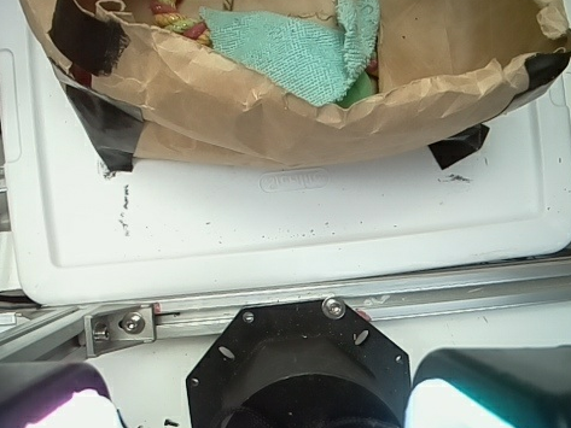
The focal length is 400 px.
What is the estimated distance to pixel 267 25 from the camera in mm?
256

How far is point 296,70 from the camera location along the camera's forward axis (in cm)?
24.6

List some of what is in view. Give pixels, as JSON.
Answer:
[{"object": "round mint-green ball", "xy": [362, 89]}, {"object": "white plastic tray", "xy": [303, 224]}]

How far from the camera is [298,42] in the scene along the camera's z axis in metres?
0.250

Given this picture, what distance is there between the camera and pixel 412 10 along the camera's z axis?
0.958ft

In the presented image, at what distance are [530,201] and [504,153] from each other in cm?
3.9

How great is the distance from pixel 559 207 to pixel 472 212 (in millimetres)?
66

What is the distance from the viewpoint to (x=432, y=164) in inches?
11.44

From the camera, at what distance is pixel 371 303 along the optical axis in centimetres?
28.0

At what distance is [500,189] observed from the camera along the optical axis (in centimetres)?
29.2

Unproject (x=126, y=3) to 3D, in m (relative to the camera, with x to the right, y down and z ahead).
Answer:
(-0.113, -0.152, 0.280)

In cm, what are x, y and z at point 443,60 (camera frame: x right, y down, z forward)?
(11.2, -10.8, 29.3)

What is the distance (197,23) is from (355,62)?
0.108 metres

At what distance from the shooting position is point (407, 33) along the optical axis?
29.3 cm
